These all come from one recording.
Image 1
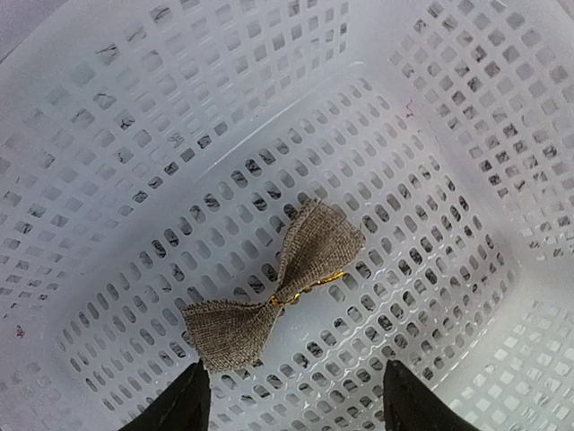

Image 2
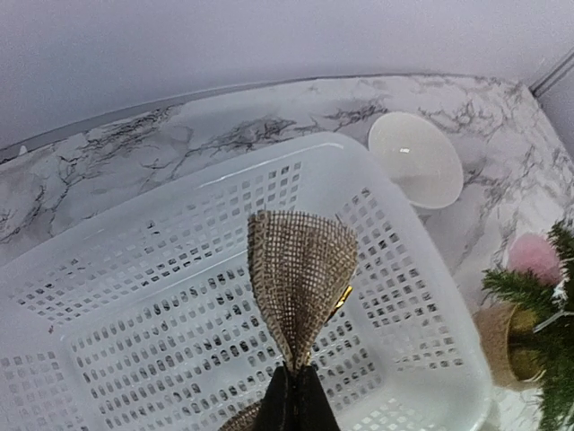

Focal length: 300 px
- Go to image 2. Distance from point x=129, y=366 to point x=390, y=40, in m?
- 0.502 m.
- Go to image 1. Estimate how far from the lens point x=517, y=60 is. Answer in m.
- 0.099 m.
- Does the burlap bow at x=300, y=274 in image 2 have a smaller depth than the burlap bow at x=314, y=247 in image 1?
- Yes.
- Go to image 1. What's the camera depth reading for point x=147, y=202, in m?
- 0.143 m.
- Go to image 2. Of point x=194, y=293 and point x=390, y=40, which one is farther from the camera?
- Point x=390, y=40.
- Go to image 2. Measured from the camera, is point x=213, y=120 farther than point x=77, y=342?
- Yes.
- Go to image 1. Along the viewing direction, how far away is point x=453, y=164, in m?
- 0.167 m.
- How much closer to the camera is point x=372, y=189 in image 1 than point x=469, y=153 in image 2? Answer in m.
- 0.240 m.
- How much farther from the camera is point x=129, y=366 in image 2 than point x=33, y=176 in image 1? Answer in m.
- 0.142 m.
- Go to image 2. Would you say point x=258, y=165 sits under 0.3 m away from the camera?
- Yes.
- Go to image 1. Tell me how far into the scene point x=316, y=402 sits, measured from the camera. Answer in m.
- 0.150 m.
